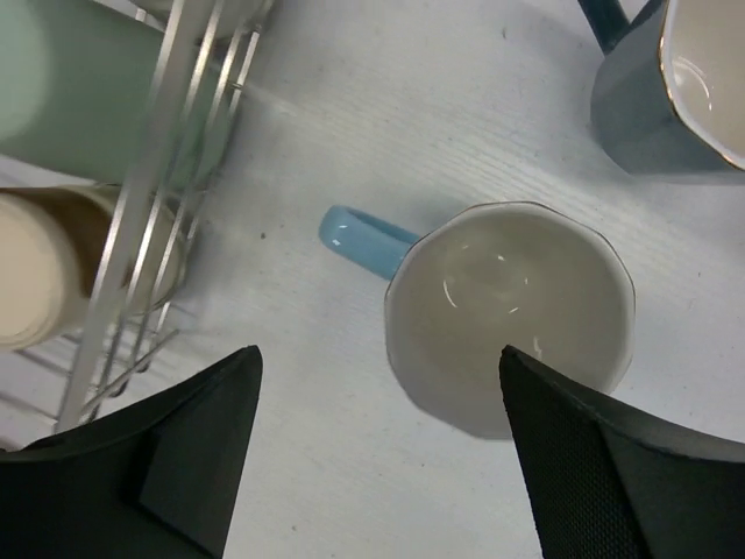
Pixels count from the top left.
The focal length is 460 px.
After a left-right flip of the picture, where would the grey-blue cup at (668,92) sit relative to the light blue mug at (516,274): right or left? Answer in JSON.
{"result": "left"}
If the pale green tumbler were moved to the other side of the light blue mug, which way would it travel in the picture, left or right? Answer in JSON.
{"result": "right"}
If the photo is cropped starting at the upper edge, would the light blue mug be removed before the grey-blue cup? Answer in JSON.
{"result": "no"}
If the arm picks up objects in order from the right of the image to the left, which does it grab first, the grey-blue cup or the pale green tumbler? Answer in JSON.
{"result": "the grey-blue cup"}
Dragging both straight at the camera, does the light blue mug reach it after the pale green tumbler? Answer in JSON.
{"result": "yes"}
For a time-of-flight sensor at the lens, would the light blue mug or the pale green tumbler return its echo earlier? Answer the pale green tumbler or the light blue mug. Answer in JSON.
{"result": "the pale green tumbler"}
